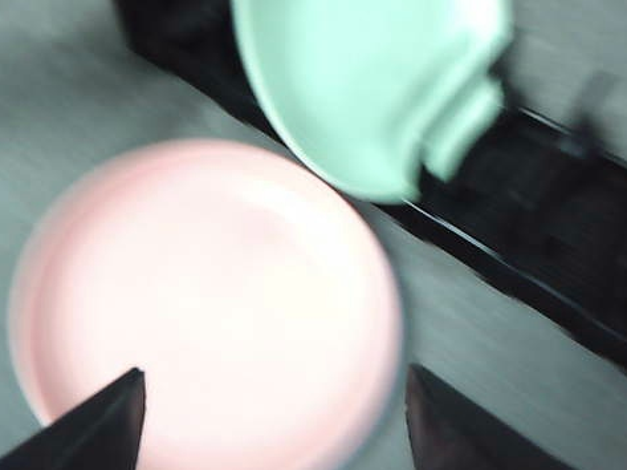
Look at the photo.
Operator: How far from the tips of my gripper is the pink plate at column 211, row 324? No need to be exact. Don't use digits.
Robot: twenty-three centimetres
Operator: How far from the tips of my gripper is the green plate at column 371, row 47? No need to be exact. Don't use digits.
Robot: twenty-nine centimetres
